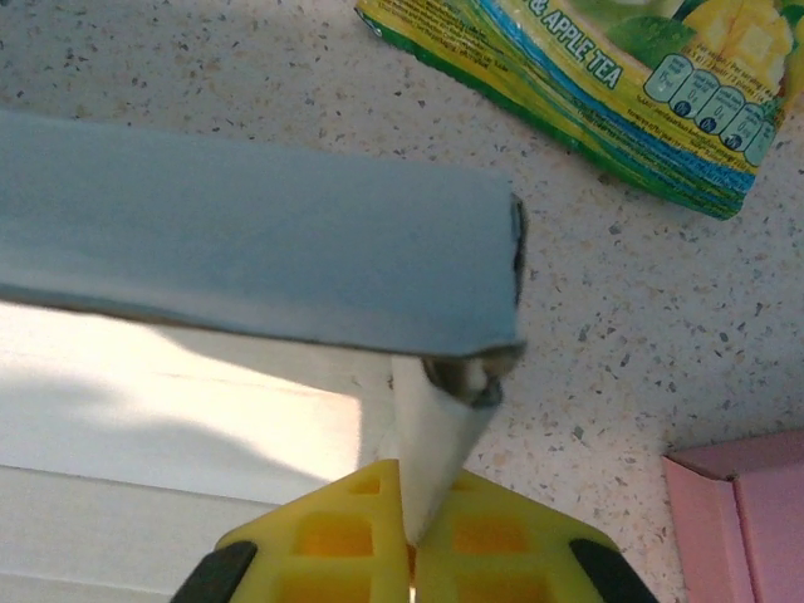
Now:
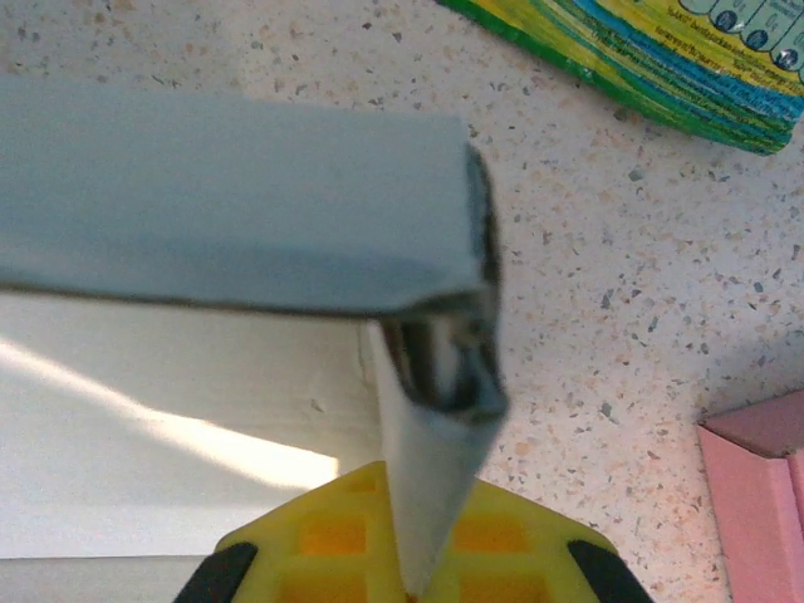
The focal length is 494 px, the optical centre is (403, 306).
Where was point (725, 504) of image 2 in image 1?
[685, 533]
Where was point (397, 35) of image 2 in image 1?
[421, 102]
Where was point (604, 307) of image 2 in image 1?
[581, 340]
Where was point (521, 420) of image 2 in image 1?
[500, 432]
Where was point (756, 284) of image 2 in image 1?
[722, 334]
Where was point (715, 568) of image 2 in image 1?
[678, 601]
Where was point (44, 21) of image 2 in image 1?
[152, 74]
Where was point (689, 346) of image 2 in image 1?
[657, 383]
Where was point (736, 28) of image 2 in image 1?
[691, 114]
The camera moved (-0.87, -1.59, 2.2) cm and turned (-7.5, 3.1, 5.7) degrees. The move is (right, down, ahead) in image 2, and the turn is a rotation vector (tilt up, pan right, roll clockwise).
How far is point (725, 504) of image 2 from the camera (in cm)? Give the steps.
Match in image 1: (685, 533)
Lens distortion: small
Without the rotation = (685, 533) rotated by (7.5, -3.1, -5.7) degrees = (655, 428)
Disparity in y = 428 − 504 = -76 px
Pixels from centre = 428 − 306 = 122 px
Depth = (focal length × move down − pixels from centre × move ahead) / disparity = (494 × (-1.59) − 122 × 2.2) / (-76) = (-785.46 − 268.4) / (-76) = -1053.86 / (-76) = 13.9 cm
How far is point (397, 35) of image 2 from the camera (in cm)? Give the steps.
Match in image 1: (421, 102)
Lens distortion: small
Without the rotation = (421, 102) rotated by (7.5, -3.1, -5.7) degrees = (369, 22)
Disparity in x = 369 − 397 = -28 px
Pixels from centre = 369 − 403 = -34 px
Depth = (focal length × move right − pixels from centre × move ahead) / disparity = (494 × (-0.87) − (-34) × 2.2) / (-28) = (-429.78 − (-74.8)) / (-28) = -354.98 / (-28) = 12.7 cm
